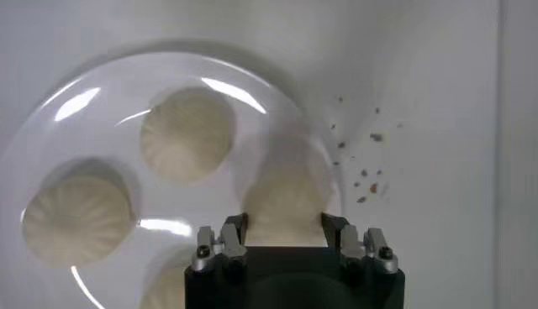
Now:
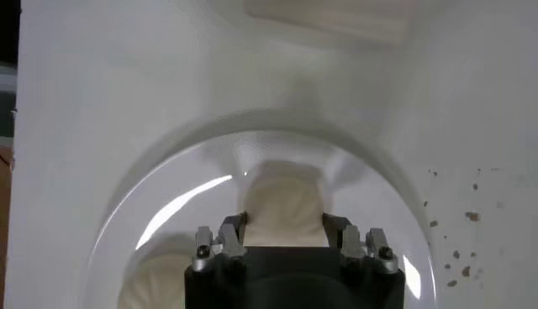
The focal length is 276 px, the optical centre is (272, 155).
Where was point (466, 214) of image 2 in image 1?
[370, 135]
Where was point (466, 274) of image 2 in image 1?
[374, 191]
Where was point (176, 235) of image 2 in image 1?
[93, 160]
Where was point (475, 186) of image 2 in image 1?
[377, 110]
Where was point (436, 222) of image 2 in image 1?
[344, 144]
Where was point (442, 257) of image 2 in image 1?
[351, 176]
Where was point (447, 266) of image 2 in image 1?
[356, 184]
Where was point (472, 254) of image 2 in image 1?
[379, 172]
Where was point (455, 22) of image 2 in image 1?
out of view
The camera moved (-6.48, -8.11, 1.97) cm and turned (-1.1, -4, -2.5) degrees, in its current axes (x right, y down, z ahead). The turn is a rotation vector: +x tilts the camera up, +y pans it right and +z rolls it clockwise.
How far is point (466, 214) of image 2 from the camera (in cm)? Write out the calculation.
Match in image 1: (370, 135)
Lens distortion: small
Corrected for the turn = (370, 135) rotated by (1.1, 4, 2.5) degrees = (393, 134)
Shift in y = 134 − 214 = -80 px
Pixels from centre = 134 − 155 = -21 px
Depth = (focal length × move down − pixels from centre × move ahead) ÷ shift = (276 × (-8.11) − (-21) × 1.97) ÷ (-80) = (-2238.36 − (-41.37)) ÷ (-80) = -2196.99 ÷ (-80) = 27.5 cm
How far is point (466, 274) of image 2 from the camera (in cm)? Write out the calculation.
Match in image 1: (374, 191)
Lens distortion: small
Corrected for the turn = (374, 191) rotated by (1.1, 4, 2.5) degrees = (395, 192)
Shift in y = 192 − 274 = -82 px
Pixels from centre = 192 − 155 = 37 px
Depth = (focal length × move down − pixels from centre × move ahead) ÷ shift = (276 × (-8.11) − 37 × 1.97) ÷ (-82) = (-2238.36 − 72.89) ÷ (-82) = -2311.25 ÷ (-82) = 28.2 cm
